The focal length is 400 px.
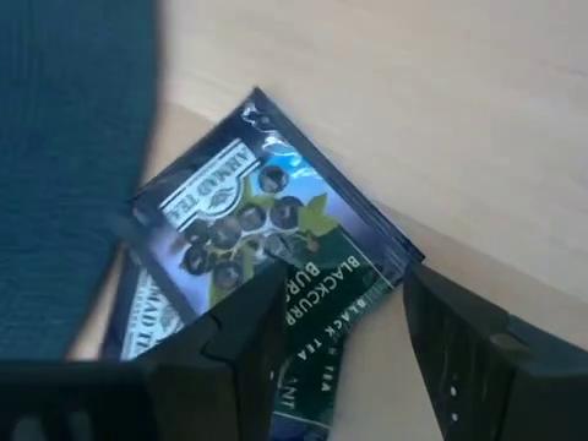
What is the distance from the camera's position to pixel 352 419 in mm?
108

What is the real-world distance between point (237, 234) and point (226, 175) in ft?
0.063

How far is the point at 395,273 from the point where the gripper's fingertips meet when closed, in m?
0.013

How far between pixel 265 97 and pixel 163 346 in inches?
3.49

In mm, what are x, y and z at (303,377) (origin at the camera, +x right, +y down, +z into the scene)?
(3, 43, 109)

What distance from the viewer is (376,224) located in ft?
0.366

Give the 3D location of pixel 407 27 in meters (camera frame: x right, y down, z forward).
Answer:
(0.034, -0.058, 0.117)

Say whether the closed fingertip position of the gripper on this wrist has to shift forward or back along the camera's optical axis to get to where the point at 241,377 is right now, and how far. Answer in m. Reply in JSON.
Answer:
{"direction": "back", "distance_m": 0.050}

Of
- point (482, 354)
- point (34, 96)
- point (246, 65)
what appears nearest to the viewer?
point (482, 354)

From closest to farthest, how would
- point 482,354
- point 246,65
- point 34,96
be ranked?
1. point 482,354
2. point 246,65
3. point 34,96

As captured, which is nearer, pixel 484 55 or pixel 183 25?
pixel 484 55

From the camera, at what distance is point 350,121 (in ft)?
0.389

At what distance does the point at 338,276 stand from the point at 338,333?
0.016m

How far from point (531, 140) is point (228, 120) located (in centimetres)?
8.9

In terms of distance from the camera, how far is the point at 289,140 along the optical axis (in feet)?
0.401

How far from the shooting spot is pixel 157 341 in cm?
12.2

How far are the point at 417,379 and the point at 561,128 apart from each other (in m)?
0.077

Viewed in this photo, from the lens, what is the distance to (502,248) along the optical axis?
3.99 inches

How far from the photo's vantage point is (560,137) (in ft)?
0.329

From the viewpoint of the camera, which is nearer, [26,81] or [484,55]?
[484,55]

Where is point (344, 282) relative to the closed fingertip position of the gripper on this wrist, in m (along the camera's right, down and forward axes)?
(-0.002, -0.001, 0.002)

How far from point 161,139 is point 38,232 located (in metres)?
0.058

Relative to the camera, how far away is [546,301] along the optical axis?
3.80 inches

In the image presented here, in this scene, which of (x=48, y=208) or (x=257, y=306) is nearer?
(x=257, y=306)

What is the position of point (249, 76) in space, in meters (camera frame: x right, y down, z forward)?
(-0.015, -0.047, 0.131)

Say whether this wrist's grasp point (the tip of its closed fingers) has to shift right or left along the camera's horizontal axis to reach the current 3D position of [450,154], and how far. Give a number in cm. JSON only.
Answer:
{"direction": "right", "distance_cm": 2.8}

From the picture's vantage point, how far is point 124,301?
0.128 m
